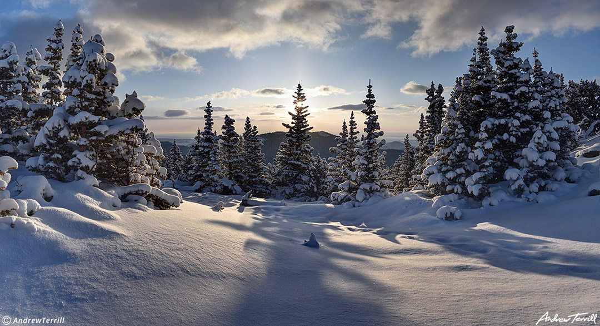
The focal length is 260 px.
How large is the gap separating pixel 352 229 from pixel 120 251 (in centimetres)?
1028

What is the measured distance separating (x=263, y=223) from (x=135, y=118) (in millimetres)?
6506

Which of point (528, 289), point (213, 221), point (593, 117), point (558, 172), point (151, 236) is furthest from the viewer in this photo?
point (593, 117)

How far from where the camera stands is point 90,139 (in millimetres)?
9211

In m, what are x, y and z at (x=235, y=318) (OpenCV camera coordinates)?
(-0.86, 2.07, 3.42)

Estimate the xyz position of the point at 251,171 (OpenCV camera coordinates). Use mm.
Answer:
(-6095, 1022, 32438)

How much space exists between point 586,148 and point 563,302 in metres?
34.9

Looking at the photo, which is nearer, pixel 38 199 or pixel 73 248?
pixel 73 248

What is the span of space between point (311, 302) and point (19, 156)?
54.6ft

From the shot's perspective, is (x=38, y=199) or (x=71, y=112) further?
(x=71, y=112)

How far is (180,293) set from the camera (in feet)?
12.5

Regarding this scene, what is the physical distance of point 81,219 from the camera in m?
5.54

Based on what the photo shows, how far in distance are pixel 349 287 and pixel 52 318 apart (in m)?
4.18

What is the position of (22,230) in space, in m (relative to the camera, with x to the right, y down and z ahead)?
(-4.98, 1.20, 4.59)

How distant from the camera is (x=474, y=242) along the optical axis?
873cm

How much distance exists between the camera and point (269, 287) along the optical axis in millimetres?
4422

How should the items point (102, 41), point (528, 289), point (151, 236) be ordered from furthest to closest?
point (102, 41), point (151, 236), point (528, 289)

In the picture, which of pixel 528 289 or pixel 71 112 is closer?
pixel 528 289

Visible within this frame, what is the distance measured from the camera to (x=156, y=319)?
3.24 metres

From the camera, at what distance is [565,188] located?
13734 mm

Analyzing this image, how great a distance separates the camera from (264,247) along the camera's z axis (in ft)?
21.3

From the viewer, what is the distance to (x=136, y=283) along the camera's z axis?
3861mm

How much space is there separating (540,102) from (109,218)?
23.0 meters
